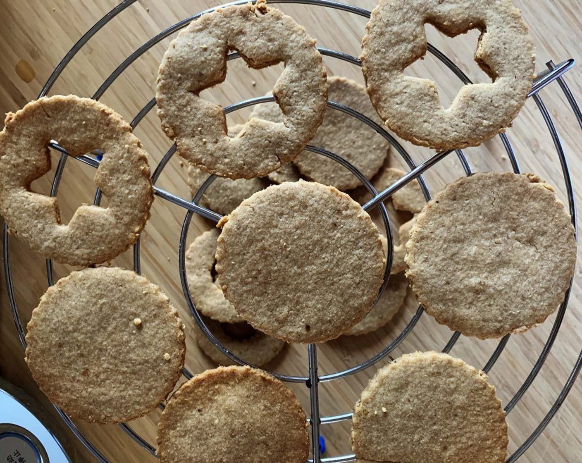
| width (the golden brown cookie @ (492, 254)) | 6.7cm |
